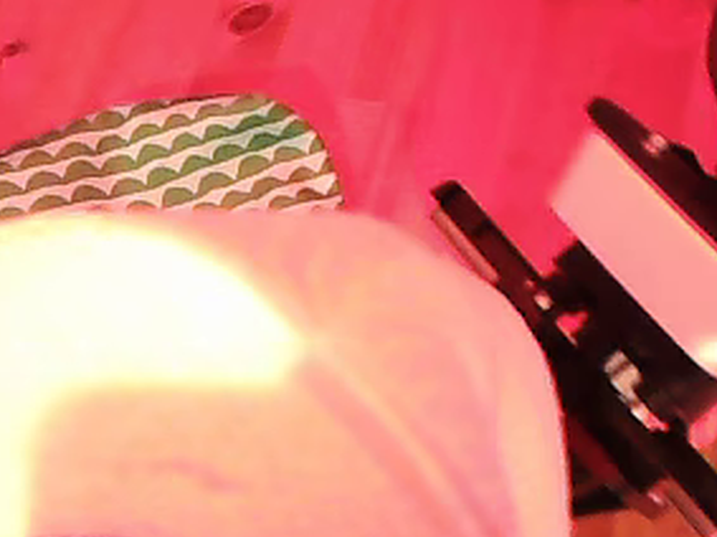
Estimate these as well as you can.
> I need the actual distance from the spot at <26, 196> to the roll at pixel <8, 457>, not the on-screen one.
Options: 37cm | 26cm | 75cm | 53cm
53cm
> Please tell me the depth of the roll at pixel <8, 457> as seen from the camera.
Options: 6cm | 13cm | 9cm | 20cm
9cm
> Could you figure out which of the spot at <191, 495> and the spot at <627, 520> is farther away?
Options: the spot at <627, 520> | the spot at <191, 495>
the spot at <627, 520>
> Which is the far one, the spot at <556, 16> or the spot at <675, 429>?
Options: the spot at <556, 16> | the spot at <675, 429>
the spot at <556, 16>
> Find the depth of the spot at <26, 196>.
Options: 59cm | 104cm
59cm
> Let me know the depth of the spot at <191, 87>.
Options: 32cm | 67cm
67cm
